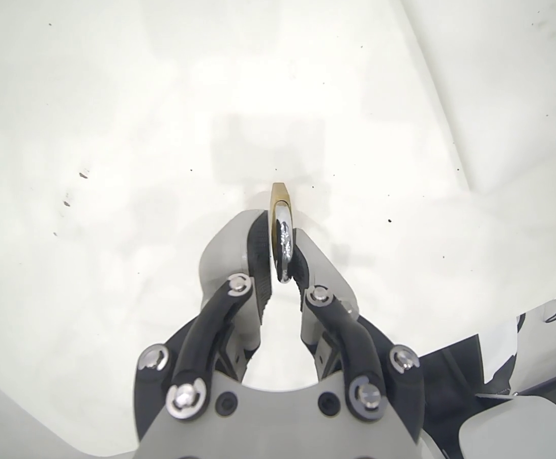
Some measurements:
Of pixel [184, 56] and the silver shackle at [283, 251], which lies nearer to the camera?
a) the silver shackle at [283, 251]
b) pixel [184, 56]
Answer: a
Of pixel [403, 45] and pixel [36, 416], which lies nearer to the camera?
a) pixel [403, 45]
b) pixel [36, 416]
Answer: a
Of pixel [388, 5] and pixel [27, 222], which lies nearer to the camera?
a) pixel [388, 5]
b) pixel [27, 222]
Answer: a
Of pixel [399, 330] and pixel [148, 61], which lies nearer to the camera?
a) pixel [148, 61]
b) pixel [399, 330]
Answer: a
